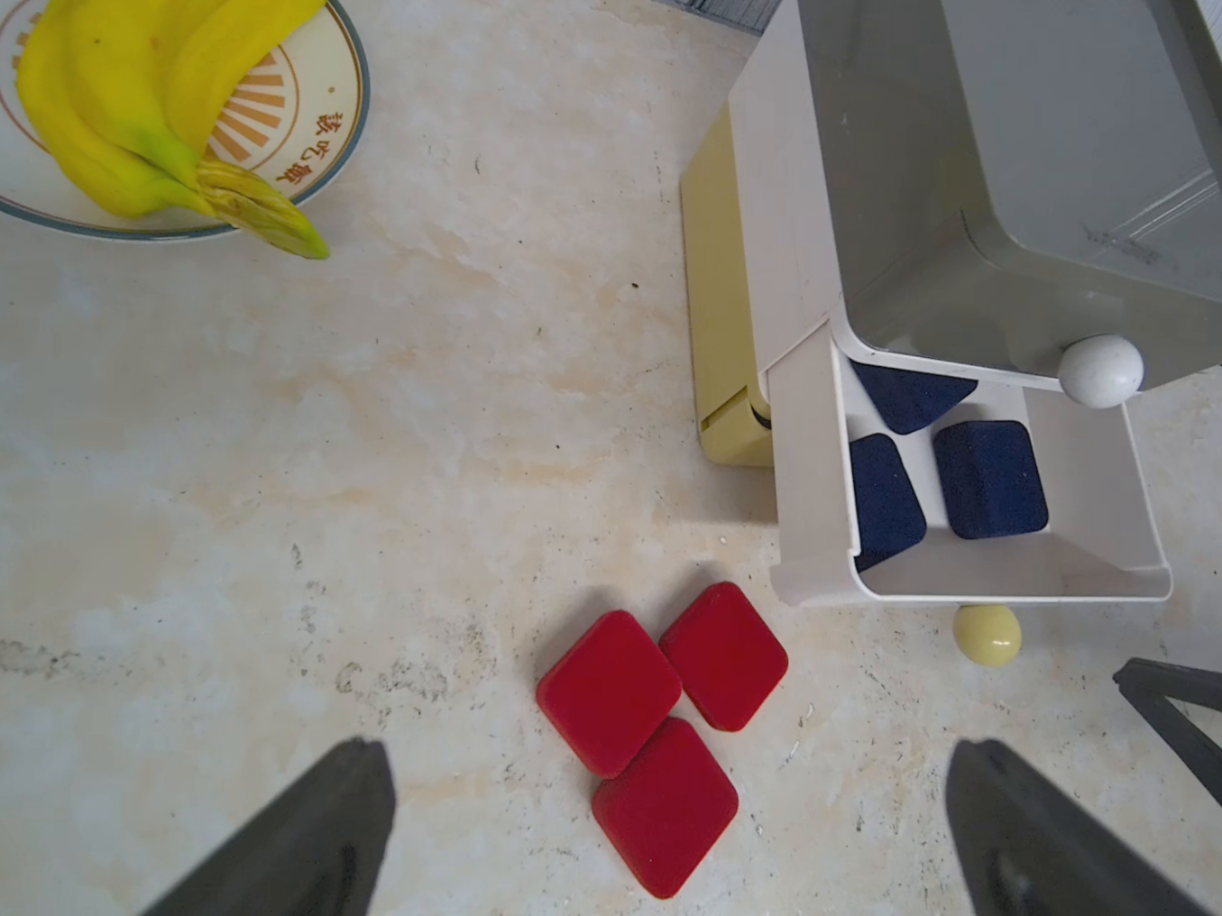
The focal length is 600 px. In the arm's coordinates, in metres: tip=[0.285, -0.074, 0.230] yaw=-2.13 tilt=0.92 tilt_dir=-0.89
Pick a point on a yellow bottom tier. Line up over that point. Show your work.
Yellow bottom tier: at (715, 291)
Where the gripper would land: (471, 700)
Gap right in the picture ~ 0.114 m
Gap up in the picture ~ 0.207 m
Picture right, in the arm's axes = (cos(yaw), sin(yaw)) = (cos(-2.13), sin(-2.13)) = (-0.531, -0.848)
Picture up, in the arm's axes = (-sin(yaw), cos(yaw)) = (0.848, -0.531)
Move = gap right * picture right + gap up * picture up = 0.114 * (-0.531, -0.848) + 0.207 * (0.848, -0.531) = (0.115, -0.207) m
New position = tip + move = (0.285, -0.074) + (0.115, -0.207) = (0.400, -0.281) m
Distance to move = sqrt(0.115**2 + (-0.207)**2) = 0.237 m
Already lined up (within 0.02 m)? 0.237 >= 0.02, so no
